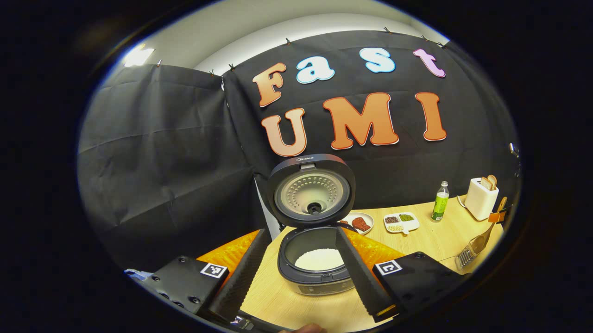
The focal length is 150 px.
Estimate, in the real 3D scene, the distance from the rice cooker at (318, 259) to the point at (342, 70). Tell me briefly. I get 987mm.
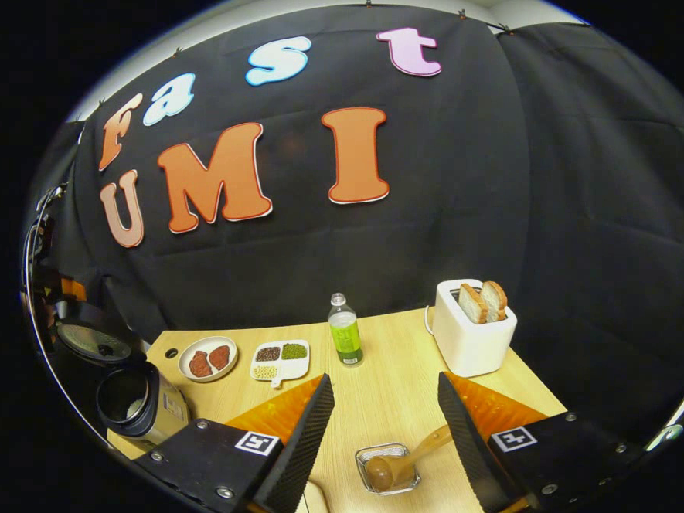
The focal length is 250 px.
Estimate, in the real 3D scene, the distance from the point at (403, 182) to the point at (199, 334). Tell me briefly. I get 887mm.
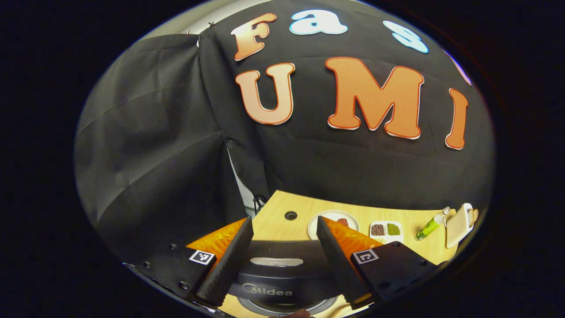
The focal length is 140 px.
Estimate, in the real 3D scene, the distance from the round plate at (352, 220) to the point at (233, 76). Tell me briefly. I get 960mm.
